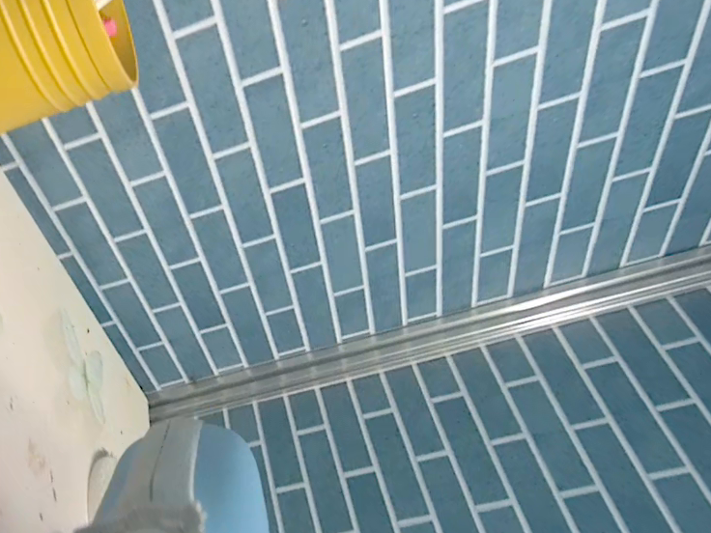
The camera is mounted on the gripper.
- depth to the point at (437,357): 89.1 cm
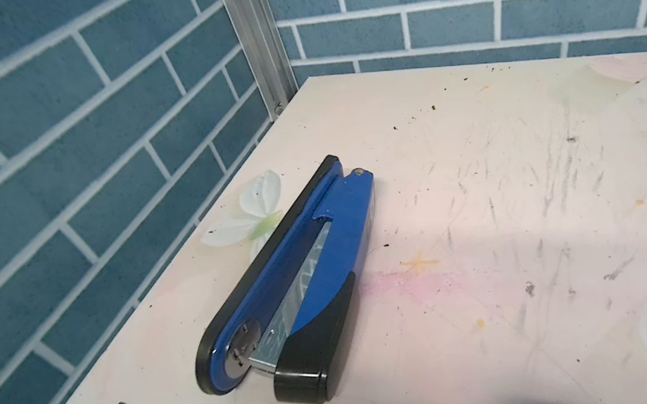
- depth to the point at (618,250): 19.6 cm
